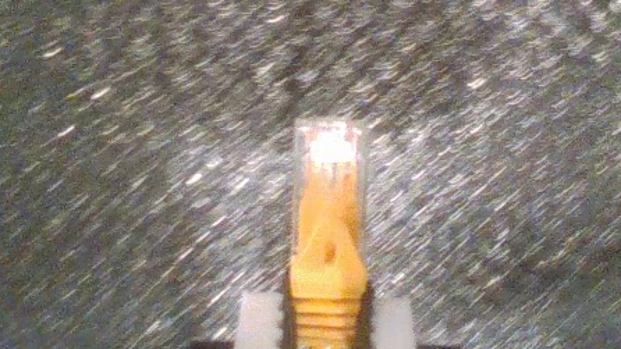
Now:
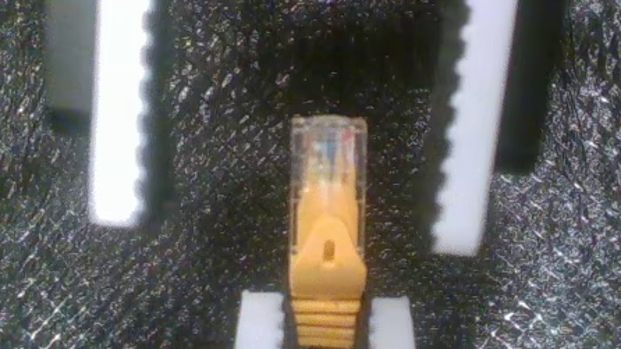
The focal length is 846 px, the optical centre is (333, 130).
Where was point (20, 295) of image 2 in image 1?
out of view
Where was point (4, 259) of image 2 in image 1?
out of view
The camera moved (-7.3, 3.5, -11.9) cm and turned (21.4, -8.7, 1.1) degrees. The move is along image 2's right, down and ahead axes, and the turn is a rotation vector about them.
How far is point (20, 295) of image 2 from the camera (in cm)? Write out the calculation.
Same point in image 1: out of view, so can't triangulate
Estimated depth ≈ 38.7 cm
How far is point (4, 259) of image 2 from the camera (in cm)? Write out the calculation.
Same point in image 1: out of view, so can't triangulate
Estimated depth ≈ 39.0 cm
